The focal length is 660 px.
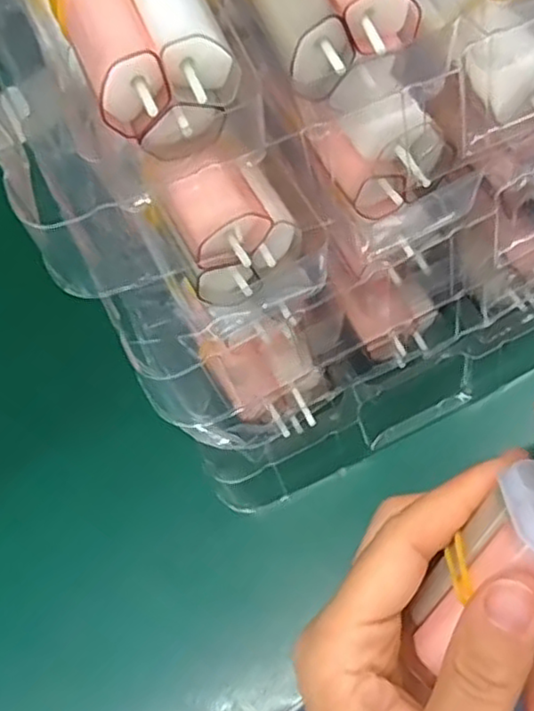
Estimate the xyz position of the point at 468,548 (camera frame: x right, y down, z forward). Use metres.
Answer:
(0.057, 0.054, 0.178)

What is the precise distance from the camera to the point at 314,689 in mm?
172

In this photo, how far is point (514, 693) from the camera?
14.8cm

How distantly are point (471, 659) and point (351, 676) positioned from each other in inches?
1.35

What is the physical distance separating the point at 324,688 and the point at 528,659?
0.054 meters

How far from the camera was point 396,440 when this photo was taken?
0.837ft

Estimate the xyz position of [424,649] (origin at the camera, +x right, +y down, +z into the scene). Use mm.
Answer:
(46, 85, 182)

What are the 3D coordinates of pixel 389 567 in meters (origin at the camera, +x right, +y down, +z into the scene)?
(0.034, 0.059, 0.179)

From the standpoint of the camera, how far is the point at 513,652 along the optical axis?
0.150 metres

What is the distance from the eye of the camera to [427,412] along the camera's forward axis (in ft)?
0.839

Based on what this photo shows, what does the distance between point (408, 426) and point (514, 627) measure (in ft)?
0.369

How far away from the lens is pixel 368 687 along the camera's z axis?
0.170m

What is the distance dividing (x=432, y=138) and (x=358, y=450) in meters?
0.116

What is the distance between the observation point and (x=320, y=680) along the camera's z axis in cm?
17.1

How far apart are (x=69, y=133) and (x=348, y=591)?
0.148m

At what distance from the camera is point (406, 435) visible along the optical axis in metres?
0.256

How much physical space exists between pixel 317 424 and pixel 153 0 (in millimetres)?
137

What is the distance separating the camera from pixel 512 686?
0.149 metres
